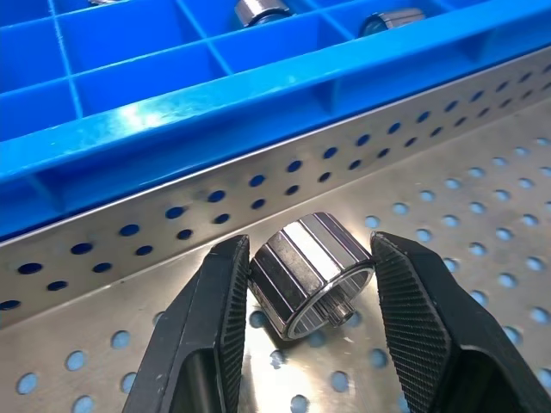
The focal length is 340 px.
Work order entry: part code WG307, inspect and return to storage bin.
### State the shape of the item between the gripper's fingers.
Cylindrical

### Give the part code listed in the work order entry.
WG307

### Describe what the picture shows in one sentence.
A black two-fingered gripper is positioned around a shiny metal cylinder on a perforated metal surface, next to a blue divided tray holding other metal parts.

### camera to the metal roller near x=313, y=273 distance pls
Answer in metres. Leave out the unit.
0.088

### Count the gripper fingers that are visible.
Two

### Give an estimate of the distance between pixel x=213, y=205 and pixel x=20, y=170. Answer in metres. Leave out the unit.
0.059

### Ranking pixel x=20, y=170 and pixel x=380, y=53 by distance from the camera, which comes out farther?
pixel x=380, y=53

### What distance is there between the metal roller near x=313, y=273 and pixel x=496, y=185? Answer in metres. Leave out the unit.
0.122

